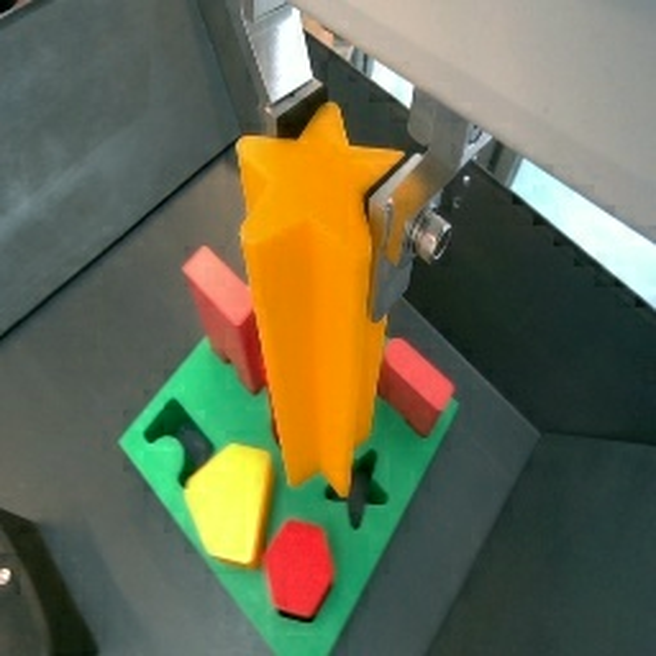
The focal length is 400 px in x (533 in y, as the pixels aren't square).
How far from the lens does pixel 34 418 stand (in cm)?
42.4

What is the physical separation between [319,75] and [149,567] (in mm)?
426

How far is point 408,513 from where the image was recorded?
397mm

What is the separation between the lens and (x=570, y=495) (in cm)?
36.4

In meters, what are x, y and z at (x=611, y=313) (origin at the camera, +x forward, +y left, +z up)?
(0.333, -0.244, 0.009)

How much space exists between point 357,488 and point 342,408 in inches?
7.94

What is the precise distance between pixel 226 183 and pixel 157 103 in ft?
0.380

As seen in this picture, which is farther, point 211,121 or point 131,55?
point 211,121

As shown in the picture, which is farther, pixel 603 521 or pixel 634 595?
pixel 603 521

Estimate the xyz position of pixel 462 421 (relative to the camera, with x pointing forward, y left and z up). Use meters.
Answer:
(0.434, -0.154, -0.077)

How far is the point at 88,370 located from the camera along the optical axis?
44.7 cm

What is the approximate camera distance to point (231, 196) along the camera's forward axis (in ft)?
1.803

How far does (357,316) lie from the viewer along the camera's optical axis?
13.3 centimetres

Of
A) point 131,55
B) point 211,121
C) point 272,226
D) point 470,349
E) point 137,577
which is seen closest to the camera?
point 272,226

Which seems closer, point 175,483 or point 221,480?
point 221,480

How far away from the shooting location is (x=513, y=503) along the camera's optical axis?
394 mm

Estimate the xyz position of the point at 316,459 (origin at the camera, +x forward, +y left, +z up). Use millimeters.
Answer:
(211, 2, -52)

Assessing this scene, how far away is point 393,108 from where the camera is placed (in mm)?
405

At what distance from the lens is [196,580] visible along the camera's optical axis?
0.370 meters

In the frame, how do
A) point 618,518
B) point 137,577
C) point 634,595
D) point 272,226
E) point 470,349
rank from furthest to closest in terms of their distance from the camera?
1. point 470,349
2. point 137,577
3. point 618,518
4. point 634,595
5. point 272,226

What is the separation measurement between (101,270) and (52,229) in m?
0.062

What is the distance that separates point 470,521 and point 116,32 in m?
0.597

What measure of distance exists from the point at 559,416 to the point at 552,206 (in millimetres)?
212
